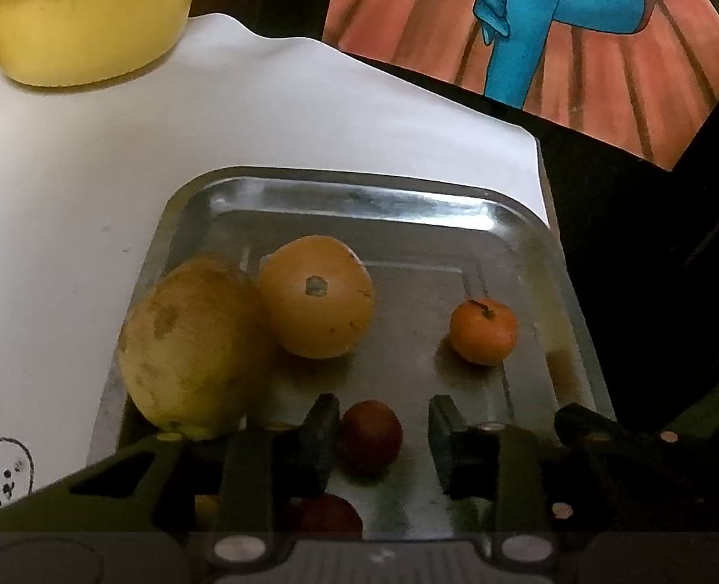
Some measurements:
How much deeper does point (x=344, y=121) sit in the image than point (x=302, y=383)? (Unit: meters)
0.145 meters
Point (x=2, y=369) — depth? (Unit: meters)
0.161 meters
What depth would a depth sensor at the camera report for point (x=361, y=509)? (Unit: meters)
0.162 meters
